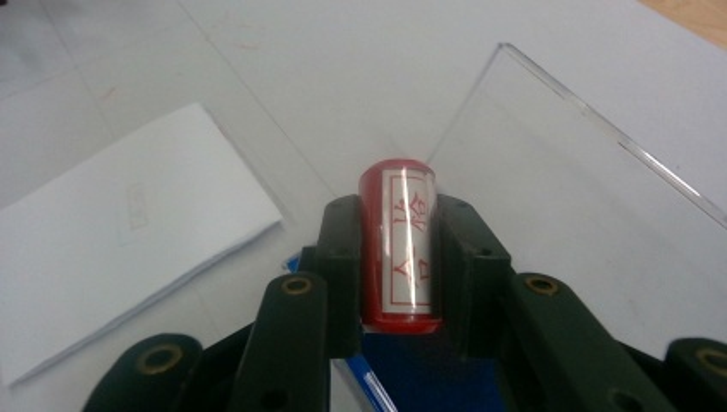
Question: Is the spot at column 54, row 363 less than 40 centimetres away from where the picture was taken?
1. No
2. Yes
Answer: 2

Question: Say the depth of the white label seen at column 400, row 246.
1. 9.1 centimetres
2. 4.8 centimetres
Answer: 1

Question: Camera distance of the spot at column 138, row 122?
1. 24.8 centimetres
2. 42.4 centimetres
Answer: 1

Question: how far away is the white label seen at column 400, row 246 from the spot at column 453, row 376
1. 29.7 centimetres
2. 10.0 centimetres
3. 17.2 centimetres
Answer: 2

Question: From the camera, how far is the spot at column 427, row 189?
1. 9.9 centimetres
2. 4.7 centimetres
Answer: 1

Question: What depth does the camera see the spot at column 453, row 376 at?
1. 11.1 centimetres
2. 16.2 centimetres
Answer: 2

